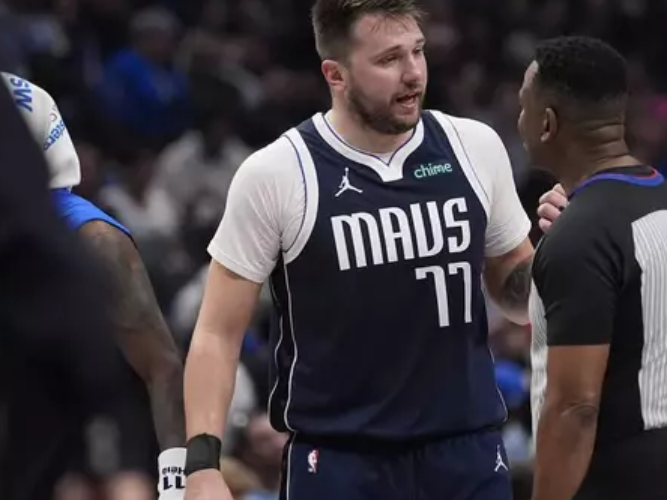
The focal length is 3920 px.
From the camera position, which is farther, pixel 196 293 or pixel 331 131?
pixel 196 293

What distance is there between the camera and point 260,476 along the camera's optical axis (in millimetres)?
17738

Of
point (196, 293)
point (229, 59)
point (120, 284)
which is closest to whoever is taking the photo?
point (120, 284)

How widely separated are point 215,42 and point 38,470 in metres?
24.9

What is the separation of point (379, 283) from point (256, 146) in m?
17.5

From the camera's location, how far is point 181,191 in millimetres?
26826

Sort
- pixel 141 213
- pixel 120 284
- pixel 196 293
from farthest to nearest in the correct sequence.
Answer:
1. pixel 141 213
2. pixel 196 293
3. pixel 120 284

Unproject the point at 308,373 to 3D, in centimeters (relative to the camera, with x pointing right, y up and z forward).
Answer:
(-7, -35, 1106)

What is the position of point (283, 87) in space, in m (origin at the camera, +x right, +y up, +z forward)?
(-0.38, 1.22, 29.40)

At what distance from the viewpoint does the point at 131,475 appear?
5.62 meters

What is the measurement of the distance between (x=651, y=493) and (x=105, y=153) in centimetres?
1679

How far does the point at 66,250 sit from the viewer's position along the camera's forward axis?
17.6 feet

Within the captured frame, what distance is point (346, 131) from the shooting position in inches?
450

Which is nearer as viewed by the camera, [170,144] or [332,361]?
[332,361]

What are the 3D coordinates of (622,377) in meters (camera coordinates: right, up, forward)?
(0.76, -0.34, 10.34)

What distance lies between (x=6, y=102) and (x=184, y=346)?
563 inches

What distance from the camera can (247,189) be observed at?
11121 millimetres

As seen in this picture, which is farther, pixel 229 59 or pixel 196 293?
pixel 229 59

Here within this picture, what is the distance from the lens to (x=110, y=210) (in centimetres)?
2231

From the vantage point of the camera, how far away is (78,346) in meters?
5.28

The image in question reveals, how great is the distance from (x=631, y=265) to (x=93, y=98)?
17.6 metres

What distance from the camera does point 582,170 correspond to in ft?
35.1

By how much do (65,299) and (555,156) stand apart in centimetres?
554
